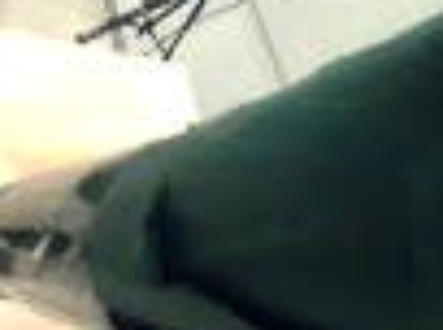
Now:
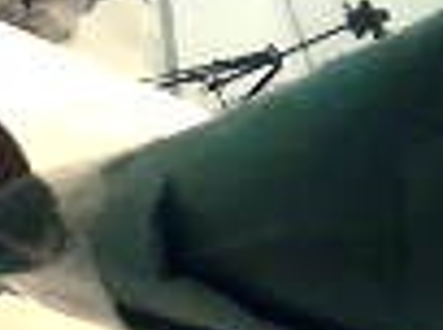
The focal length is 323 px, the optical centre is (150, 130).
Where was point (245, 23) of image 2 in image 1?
out of view
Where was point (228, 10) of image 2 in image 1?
out of view
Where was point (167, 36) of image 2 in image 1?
out of view
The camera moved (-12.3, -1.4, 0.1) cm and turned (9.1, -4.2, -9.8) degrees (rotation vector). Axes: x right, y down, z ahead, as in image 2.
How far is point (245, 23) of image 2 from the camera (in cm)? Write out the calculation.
Match in image 1: out of view, so can't triangulate
Depth by eye ≈ 170.0 cm
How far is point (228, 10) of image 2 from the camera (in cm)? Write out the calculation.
Match in image 1: out of view, so can't triangulate
Depth by eye ≈ 180.7 cm
